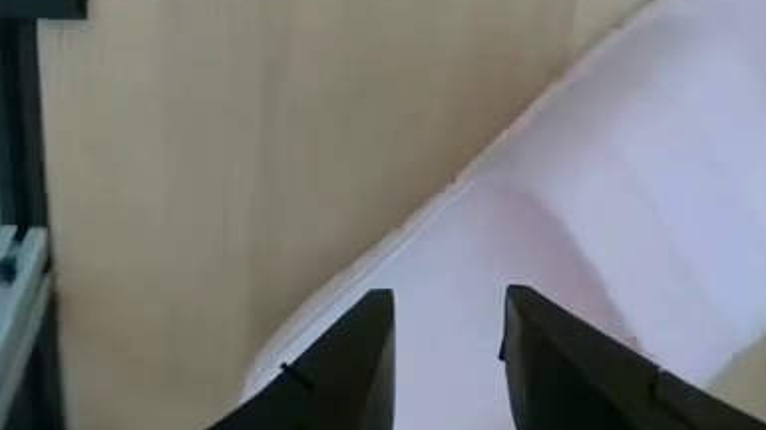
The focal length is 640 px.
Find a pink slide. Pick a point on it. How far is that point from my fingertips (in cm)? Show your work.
Where the fingertips would meet: at (446, 313), depth ≈ 10.9 cm
Pink slide: at (663, 200), depth ≈ 16.6 cm
Forward = object depth − fingertip depth = 16.6 − 10.9 = 5.7 cm
Right of the fingertips ≈ 6.2 cm
Down from the fingertips ≈ -1.9 cm
Distance = √(forward² + right² + down²) = √(5.7² + 6.2² + (-1.9)²) = 8.6 cm
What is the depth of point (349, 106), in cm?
23.0
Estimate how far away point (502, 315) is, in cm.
20.1
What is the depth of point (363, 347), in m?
0.080
